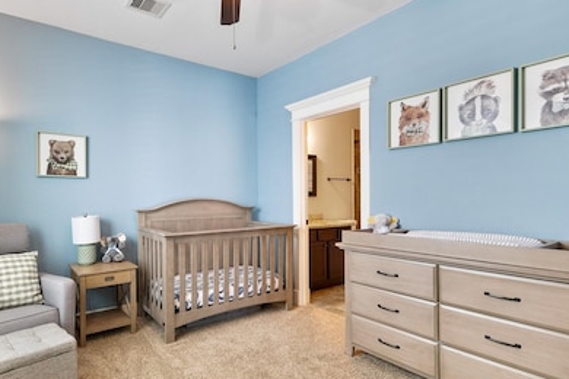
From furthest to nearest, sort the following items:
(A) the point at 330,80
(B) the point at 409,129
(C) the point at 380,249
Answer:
(A) the point at 330,80, (B) the point at 409,129, (C) the point at 380,249

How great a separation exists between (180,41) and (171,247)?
202cm

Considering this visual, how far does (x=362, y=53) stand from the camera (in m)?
3.31

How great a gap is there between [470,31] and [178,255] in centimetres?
277

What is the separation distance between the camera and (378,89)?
10.5 feet

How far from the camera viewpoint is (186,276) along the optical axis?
304 centimetres

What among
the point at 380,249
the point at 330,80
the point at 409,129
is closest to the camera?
the point at 380,249

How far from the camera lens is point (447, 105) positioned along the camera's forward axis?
2.77 meters

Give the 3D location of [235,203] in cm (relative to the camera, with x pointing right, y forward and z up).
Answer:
(-63, 417, -17)

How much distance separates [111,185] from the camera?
3242 millimetres

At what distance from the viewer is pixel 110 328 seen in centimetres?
274

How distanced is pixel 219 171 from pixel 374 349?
2.50m

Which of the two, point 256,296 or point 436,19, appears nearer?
point 436,19

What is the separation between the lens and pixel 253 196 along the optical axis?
14.6 ft

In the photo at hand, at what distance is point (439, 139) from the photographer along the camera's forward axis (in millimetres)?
2809

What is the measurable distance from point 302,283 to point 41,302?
8.32ft

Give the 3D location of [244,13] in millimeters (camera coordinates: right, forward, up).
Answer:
(-366, 2897, 1485)

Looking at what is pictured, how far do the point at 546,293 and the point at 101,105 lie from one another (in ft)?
11.7

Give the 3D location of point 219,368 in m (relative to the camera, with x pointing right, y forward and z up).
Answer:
(-0.47, 2.38, -1.25)

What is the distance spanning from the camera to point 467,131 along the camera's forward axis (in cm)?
265

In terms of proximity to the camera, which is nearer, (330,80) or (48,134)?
(48,134)

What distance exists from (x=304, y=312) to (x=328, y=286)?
3.26 feet

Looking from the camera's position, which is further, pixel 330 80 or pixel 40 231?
pixel 330 80
